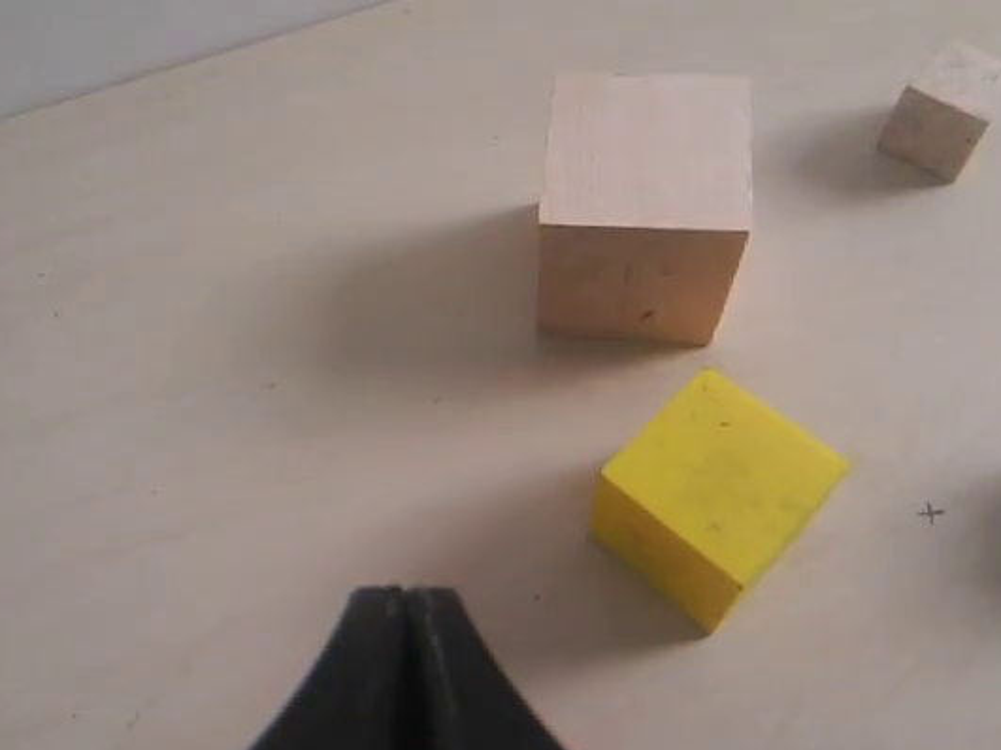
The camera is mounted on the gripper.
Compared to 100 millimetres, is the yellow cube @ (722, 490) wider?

nope

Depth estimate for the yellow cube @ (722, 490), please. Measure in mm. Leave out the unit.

301

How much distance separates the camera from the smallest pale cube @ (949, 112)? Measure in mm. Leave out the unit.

418

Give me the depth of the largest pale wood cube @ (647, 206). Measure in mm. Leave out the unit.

352

